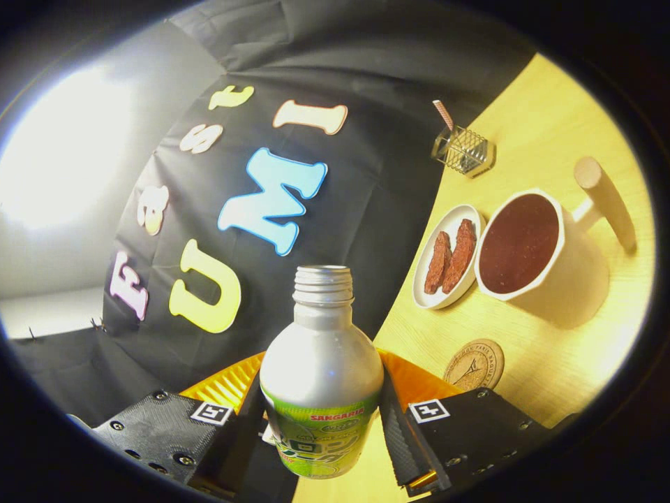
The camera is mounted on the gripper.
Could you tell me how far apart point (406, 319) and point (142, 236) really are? Roughly 1033 millimeters
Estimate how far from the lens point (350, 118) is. Roughly 695 millimeters
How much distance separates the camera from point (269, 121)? Roughly 719 millimeters
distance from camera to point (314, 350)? Roughly 93 millimeters
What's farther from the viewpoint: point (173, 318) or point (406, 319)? Point (173, 318)
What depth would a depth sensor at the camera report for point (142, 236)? Roughly 719 millimeters
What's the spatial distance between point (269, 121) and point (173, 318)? Roughly 928 millimeters
